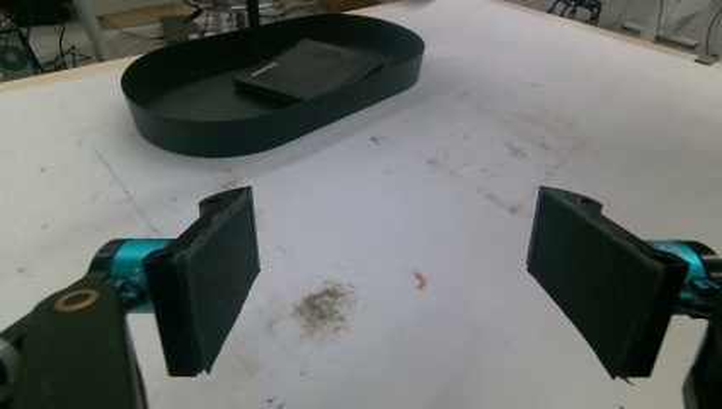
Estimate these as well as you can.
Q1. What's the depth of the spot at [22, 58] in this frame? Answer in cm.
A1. 122.7 cm

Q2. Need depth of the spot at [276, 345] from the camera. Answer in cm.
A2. 17.1 cm

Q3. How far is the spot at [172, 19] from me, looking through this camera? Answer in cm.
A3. 205.3 cm

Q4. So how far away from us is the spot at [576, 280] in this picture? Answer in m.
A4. 0.086 m

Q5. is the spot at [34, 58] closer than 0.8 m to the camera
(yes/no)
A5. no

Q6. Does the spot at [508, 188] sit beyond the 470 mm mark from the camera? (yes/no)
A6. no

